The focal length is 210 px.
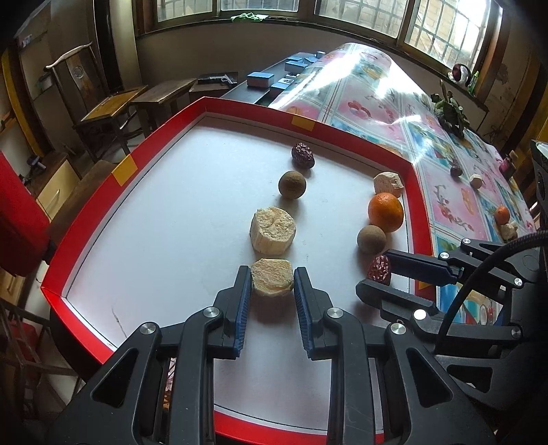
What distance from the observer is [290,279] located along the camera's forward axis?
0.116 meters

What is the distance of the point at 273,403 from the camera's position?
9.0cm

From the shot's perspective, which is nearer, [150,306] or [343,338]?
[343,338]

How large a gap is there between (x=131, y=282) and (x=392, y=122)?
1.429 ft

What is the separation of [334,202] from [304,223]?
38 mm

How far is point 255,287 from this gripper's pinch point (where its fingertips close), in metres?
0.019

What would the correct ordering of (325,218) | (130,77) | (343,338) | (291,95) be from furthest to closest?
(130,77) → (291,95) → (325,218) → (343,338)

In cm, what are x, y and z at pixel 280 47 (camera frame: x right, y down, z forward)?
(5.7, -110.0, 97.3)

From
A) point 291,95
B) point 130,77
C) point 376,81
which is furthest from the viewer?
point 130,77

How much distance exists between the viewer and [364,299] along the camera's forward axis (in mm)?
119

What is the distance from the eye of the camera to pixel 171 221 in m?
0.149

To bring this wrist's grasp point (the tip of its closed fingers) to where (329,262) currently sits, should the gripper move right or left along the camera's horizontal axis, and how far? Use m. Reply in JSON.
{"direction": "right", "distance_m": 0.041}

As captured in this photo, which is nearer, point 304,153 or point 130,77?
point 304,153

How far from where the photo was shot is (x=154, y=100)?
871 mm

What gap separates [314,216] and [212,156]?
0.111 metres

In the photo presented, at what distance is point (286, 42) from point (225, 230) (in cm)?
137.4

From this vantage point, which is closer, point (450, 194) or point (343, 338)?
point (343, 338)

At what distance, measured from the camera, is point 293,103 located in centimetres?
26.0

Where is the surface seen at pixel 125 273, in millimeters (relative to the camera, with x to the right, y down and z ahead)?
(-105, 36, 123)

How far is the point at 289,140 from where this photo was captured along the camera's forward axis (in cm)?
21.7

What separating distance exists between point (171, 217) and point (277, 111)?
157mm

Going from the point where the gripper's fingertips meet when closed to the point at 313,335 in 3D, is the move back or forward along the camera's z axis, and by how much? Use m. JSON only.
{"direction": "back", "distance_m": 0.060}

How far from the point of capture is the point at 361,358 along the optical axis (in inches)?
2.10

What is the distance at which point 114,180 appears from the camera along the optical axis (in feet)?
0.457

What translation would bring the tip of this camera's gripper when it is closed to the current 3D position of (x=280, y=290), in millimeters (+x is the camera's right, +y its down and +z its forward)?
(5, 2, -17)

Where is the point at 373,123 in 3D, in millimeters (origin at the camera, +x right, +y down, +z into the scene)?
(166, -163, 288)

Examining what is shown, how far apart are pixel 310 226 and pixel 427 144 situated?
1.064 feet
